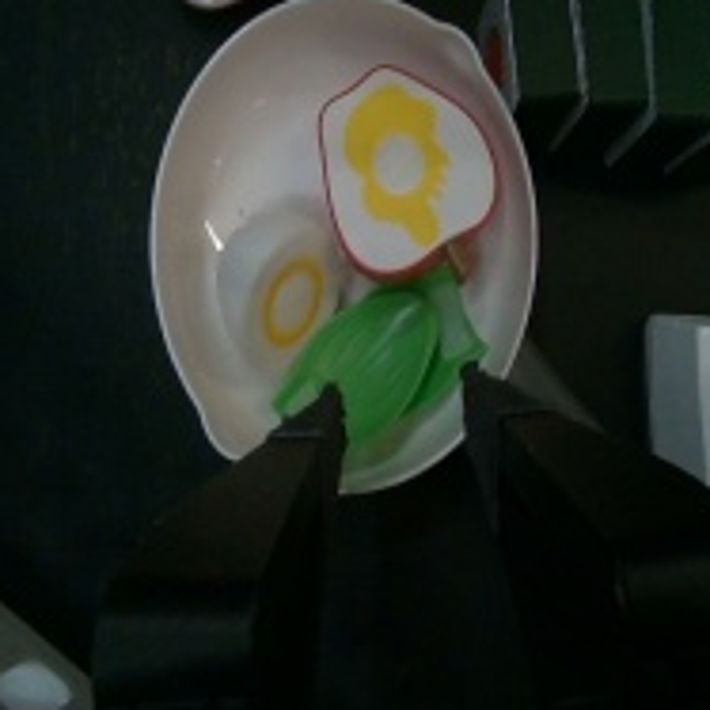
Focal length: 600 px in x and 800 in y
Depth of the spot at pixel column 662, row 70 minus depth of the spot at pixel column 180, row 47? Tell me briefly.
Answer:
Looks like -1.4 in.
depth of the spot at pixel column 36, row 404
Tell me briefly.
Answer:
That's 7.9 in.
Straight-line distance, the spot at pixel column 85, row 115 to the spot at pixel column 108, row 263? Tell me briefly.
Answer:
They're about 1.6 in apart.
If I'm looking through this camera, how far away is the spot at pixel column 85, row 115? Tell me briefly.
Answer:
I'd say 8.1 in.
